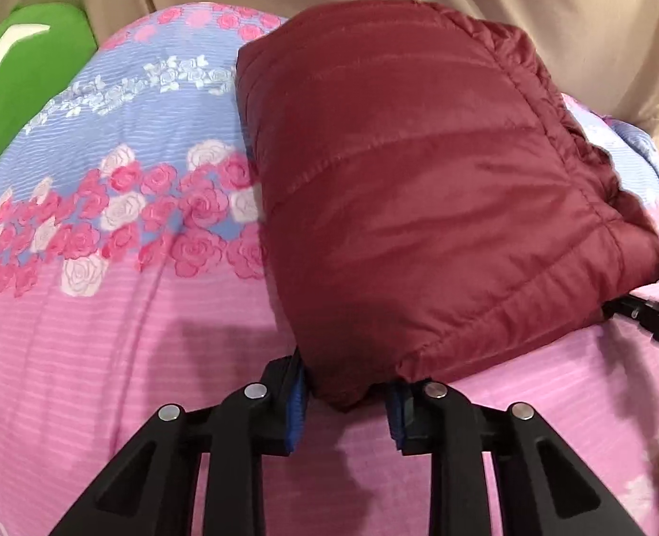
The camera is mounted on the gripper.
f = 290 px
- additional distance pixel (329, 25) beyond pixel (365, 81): 3.0 centimeters
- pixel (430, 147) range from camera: 10.6 centimeters
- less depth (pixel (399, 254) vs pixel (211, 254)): pixel (399, 254)
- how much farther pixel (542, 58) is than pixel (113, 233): 13.4 centimeters
